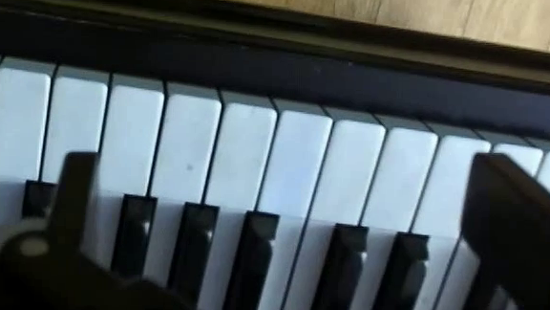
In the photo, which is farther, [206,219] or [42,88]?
[206,219]

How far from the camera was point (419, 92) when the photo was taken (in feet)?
1.061

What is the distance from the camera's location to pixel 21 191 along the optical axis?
287 millimetres

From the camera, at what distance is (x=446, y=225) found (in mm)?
332

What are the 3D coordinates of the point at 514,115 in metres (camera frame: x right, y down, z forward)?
(0.104, -0.018, 0.334)

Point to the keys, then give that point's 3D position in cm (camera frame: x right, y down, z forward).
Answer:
[191, 136], at (-3.5, -0.8, 29.2)

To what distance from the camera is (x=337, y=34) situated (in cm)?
33.7

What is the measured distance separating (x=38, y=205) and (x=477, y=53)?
223 mm

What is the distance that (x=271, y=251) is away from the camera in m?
0.310

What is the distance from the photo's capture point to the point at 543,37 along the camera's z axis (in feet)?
3.739

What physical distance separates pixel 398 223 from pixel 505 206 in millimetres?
174

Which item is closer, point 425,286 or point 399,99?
point 399,99

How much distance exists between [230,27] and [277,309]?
0.131m

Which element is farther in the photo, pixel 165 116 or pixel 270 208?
pixel 270 208

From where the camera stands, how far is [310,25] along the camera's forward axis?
0.345 m

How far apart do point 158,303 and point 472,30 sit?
1.083 meters

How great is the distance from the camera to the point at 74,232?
4.82 inches

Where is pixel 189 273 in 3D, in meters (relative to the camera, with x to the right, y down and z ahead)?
(-0.038, 0.052, 0.310)
